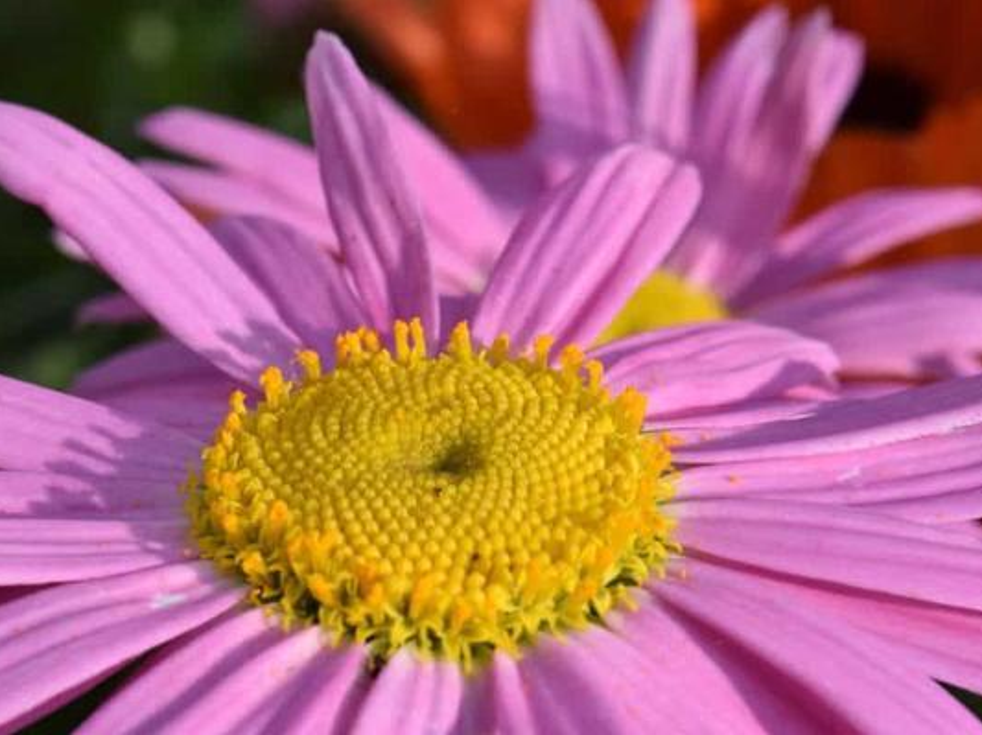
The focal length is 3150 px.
The longest measurement of the disc floret at (437, 494) is around 2 cm.
